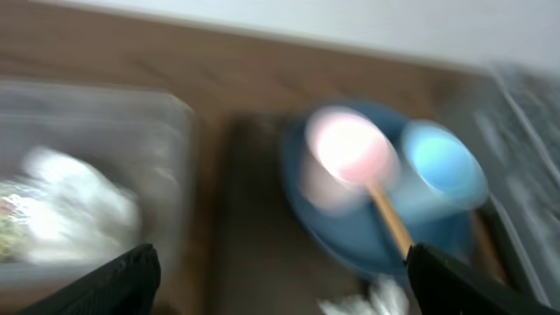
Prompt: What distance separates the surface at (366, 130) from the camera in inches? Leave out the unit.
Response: 10.6

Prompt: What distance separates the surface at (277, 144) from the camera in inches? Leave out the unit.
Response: 13.6

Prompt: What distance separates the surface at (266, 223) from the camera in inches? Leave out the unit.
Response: 11.4

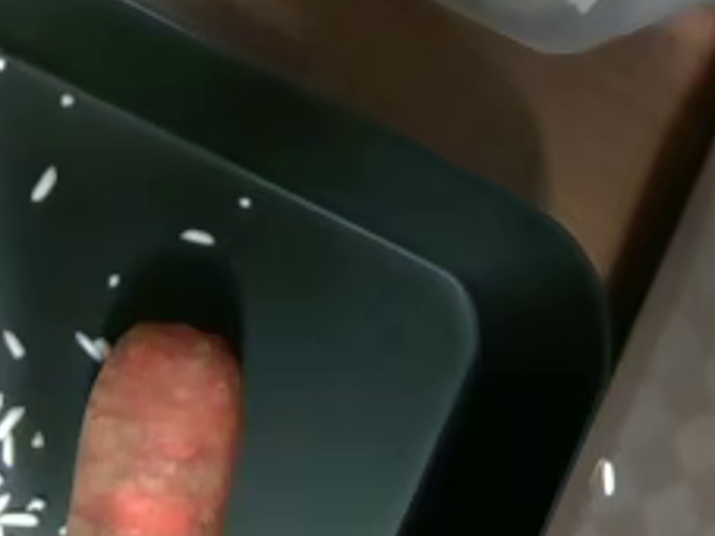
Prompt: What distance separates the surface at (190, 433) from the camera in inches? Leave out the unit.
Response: 6.9

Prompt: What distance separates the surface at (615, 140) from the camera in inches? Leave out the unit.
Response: 9.0

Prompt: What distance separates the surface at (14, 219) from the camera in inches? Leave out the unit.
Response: 7.6

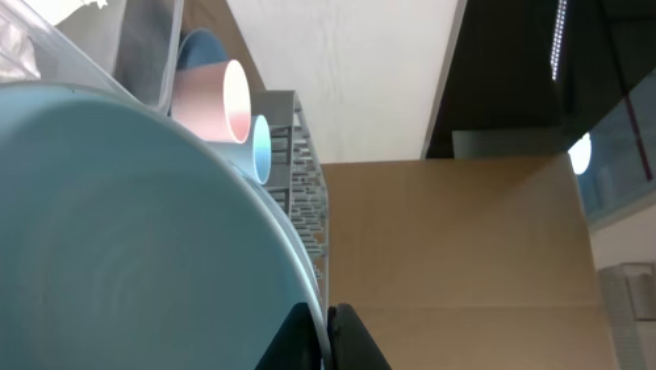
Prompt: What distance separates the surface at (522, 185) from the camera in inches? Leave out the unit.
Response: 47.4

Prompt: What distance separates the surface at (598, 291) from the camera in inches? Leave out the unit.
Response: 43.0

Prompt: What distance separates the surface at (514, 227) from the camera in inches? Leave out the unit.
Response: 45.9

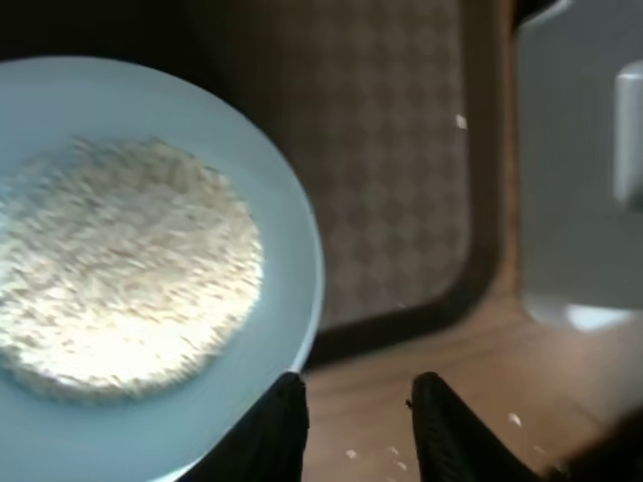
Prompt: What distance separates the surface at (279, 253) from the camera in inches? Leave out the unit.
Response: 6.6

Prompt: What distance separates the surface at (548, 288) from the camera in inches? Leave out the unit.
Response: 9.1

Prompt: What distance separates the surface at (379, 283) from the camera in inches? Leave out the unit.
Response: 8.2

